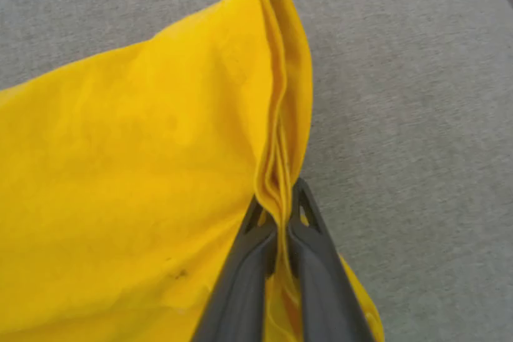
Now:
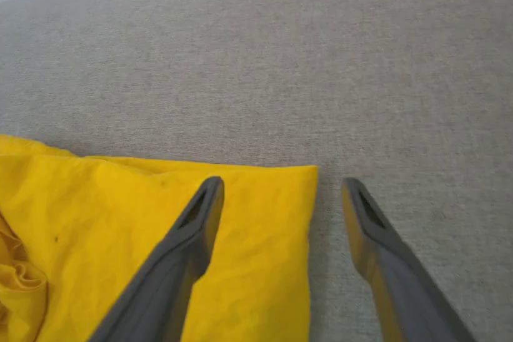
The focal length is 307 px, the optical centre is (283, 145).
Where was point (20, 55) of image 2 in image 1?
out of view
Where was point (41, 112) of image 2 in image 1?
out of view
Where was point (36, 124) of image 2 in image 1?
out of view
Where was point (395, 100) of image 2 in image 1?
out of view
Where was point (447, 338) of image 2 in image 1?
on the gripper
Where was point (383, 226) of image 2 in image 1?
on the gripper
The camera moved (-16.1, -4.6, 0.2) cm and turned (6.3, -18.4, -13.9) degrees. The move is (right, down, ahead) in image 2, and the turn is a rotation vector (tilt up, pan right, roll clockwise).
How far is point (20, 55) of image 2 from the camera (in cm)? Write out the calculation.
Match in image 1: out of view, so can't triangulate
Depth by eye ≈ 31.3 cm
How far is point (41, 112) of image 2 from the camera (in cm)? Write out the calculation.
Match in image 1: out of view, so can't triangulate
Depth by eye ≈ 25.8 cm
